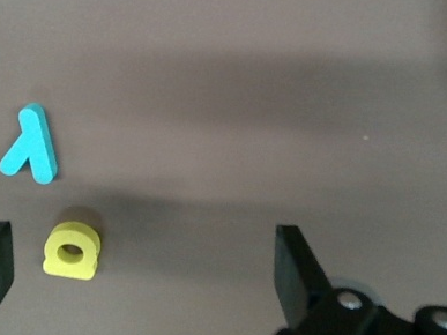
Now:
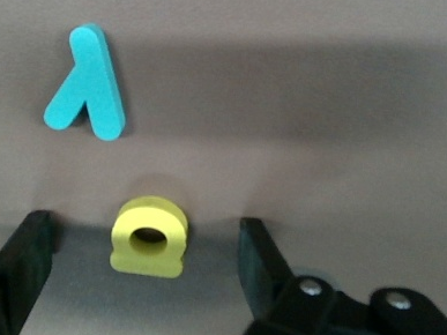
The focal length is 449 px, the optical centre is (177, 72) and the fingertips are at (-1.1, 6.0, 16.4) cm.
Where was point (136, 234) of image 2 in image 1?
[63, 248]
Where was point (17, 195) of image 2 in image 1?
out of view
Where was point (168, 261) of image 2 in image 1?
[84, 268]
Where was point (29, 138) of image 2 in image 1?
out of view
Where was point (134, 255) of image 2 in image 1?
[60, 263]
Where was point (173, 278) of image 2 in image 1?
[88, 279]
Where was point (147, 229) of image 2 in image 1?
[69, 245]
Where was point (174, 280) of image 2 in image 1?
[90, 280]
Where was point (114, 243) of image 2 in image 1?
[46, 254]
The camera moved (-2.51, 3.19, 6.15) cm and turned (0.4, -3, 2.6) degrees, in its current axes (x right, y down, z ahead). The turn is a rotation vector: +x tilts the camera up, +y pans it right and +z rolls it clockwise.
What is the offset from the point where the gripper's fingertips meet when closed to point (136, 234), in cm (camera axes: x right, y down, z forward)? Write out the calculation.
Match in image 1: (63, 248)
Lens distortion: small
Without the rotation = (63, 248) rotated by (-0.4, 3, -2.6) degrees = (95, 254)
Parallax in x = 95 − 136 = -41 px
Pixels from centre = 95 − 177 = -82 px
Depth = (focal length × move right − pixels from centre × move ahead) / parallax = (449 × (-2.51) − (-82) × 6.15) / (-41) = (-1126.99 − (-504.3)) / (-41) = -622.69 / (-41) = 15.2 cm
Right of the camera = (x − centre x) × depth / focal length = (136 − 177) × 15.2 / 449 = -1.4 cm
Down from the camera = (y − centre y) × depth / focal length = (234 − 72) × 15.2 / 449 = 5.5 cm
Offset = (right, down, depth) − fingertips = (-1.4, 5.5, 15.2) − (-1.1, 6.0, 16.4) = (-0.3, -0.5, -1.2) cm
Would closing now pinch that exact spot? yes
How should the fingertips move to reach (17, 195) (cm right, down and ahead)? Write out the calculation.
Match in image 1: out of view, so can't triangulate
Estimated depth ≈ 15.0 cm
Right of the camera = (x − centre x) × depth / focal length = (17 − 177) × 15.0 / 449 = -5.3 cm
Down from the camera = (y − centre y) × depth / focal length = (195 − 72) × 15.0 / 449 = 4.1 cm
Offset = (right, down, depth) − fingertips = (-5.3, 4.1, 15.0) − (-1.1, 6.0, 16.4) = (-4.2, -1.9, -1.4) cm
Would closing now pinch that exact spot? no
